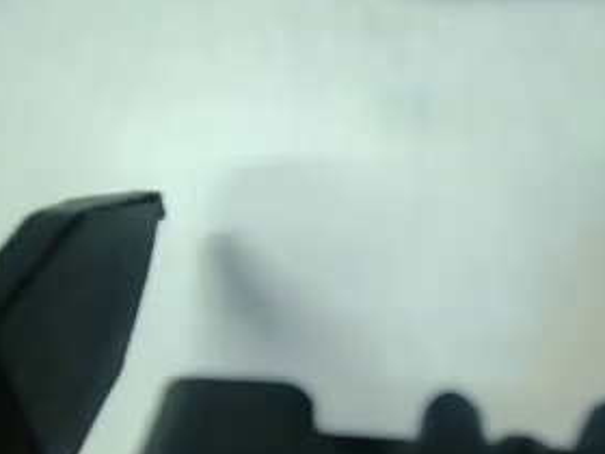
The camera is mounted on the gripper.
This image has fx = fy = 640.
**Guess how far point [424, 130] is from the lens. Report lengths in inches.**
4.7 inches

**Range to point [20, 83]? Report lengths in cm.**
14.1 centimetres

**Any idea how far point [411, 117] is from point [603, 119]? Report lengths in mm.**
35 millimetres

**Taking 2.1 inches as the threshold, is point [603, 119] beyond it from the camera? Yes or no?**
yes

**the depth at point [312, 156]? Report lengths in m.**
0.124 metres

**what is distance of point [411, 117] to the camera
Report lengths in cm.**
12.1 centimetres

